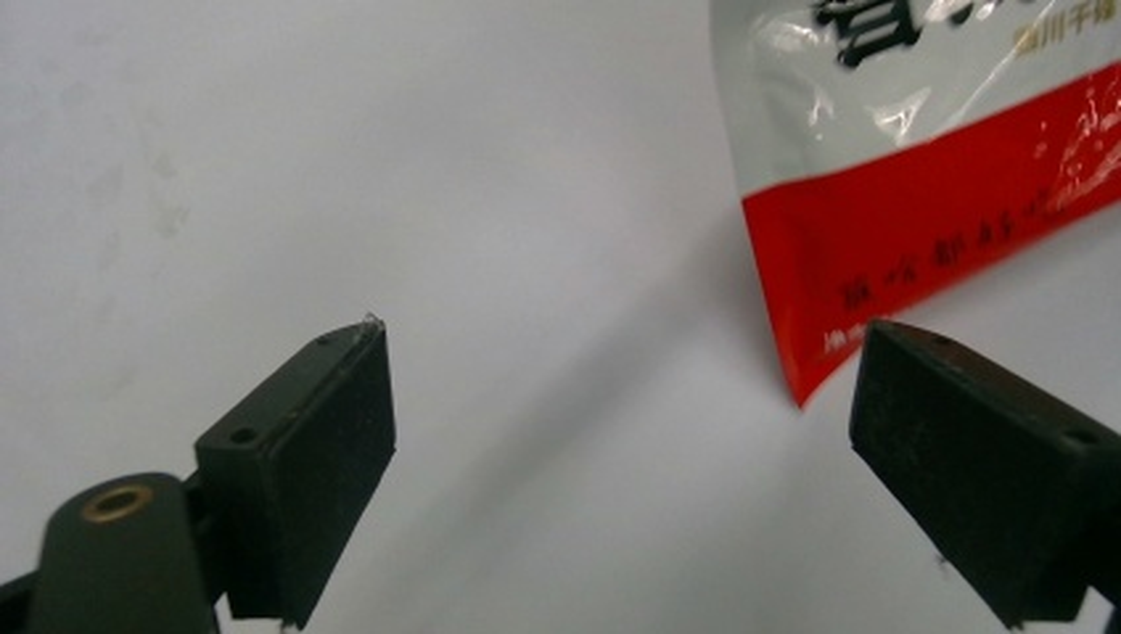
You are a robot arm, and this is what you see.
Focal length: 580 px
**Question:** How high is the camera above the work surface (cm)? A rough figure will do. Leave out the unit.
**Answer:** 17

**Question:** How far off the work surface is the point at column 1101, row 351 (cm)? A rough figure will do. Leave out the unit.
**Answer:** 0

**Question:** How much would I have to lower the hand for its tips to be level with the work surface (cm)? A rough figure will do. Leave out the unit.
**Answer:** 6

